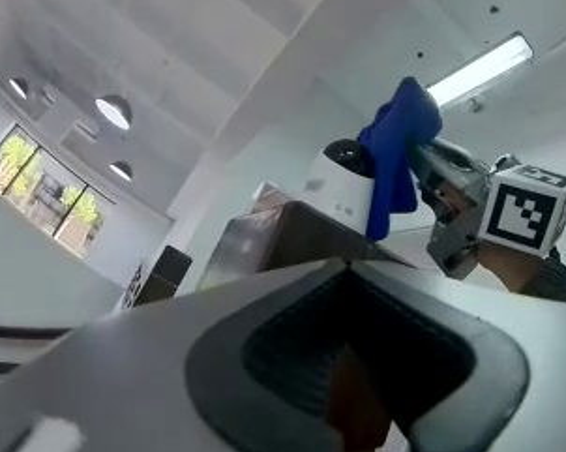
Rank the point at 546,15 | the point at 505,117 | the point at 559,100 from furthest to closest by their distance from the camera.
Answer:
the point at 505,117 > the point at 559,100 > the point at 546,15

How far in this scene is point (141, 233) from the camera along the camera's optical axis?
5534 millimetres

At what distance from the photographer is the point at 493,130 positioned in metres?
2.464

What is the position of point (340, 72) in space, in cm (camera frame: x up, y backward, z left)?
(178.3, -292.8, -63.4)

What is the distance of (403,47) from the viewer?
2276mm

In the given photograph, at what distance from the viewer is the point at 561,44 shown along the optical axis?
3.431 ft

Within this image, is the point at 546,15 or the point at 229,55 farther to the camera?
the point at 229,55

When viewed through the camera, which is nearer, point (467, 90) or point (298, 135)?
point (467, 90)

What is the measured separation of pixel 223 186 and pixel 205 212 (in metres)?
0.309

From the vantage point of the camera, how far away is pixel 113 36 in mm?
3284

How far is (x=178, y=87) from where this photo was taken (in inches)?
145.84

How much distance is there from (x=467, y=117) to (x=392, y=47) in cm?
133.1

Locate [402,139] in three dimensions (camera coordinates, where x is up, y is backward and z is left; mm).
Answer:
(91, -284, -131)

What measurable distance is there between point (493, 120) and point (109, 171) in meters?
6.792

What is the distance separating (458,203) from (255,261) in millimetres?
222

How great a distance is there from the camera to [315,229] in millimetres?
184

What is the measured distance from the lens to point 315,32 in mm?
948

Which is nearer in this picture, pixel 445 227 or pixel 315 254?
pixel 315 254

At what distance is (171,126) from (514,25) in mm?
4960

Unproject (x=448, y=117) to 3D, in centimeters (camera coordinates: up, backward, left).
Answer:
(129.2, -300.4, -210.6)

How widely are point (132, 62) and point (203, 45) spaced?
1439mm

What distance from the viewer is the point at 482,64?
4.545 ft

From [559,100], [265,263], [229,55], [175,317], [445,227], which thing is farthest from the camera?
[229,55]
